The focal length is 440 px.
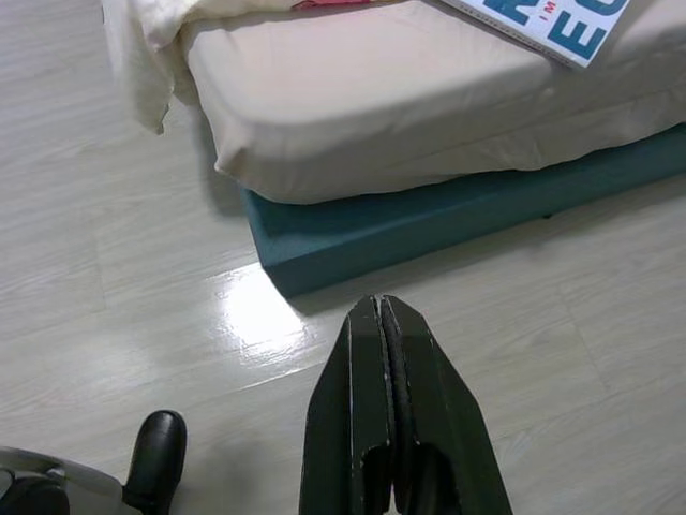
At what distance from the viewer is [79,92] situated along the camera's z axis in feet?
2.82

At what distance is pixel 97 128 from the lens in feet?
2.75

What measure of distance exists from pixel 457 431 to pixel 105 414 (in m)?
0.73

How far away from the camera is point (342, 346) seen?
0.290ft

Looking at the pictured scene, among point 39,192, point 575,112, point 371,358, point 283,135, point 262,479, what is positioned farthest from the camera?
point 39,192

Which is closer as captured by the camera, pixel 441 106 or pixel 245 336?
pixel 441 106

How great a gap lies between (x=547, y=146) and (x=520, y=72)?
6.11 inches

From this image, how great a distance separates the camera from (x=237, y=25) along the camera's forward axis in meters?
0.39

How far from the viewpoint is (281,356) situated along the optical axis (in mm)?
684

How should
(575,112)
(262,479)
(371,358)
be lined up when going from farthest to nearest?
(262,479) → (575,112) → (371,358)

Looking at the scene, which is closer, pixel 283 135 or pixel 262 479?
pixel 283 135

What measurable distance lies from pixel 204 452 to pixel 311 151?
491mm

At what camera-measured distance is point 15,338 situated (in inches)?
27.32

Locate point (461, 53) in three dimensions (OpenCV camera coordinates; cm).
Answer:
(10.7, -17.8, 38.5)

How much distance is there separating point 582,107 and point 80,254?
78.8cm

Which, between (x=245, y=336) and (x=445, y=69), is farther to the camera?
(x=245, y=336)

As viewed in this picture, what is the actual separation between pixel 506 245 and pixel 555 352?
0.20 meters

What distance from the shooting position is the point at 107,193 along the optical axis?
0.80m

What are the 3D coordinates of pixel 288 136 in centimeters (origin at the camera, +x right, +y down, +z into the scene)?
(-4.7, -10.2, 38.1)

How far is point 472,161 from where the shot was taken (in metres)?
0.50

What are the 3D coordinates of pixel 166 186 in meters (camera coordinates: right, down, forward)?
(-0.326, -0.123, 0.800)

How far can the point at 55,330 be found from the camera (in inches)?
27.51

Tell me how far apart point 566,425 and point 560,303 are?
0.20 meters
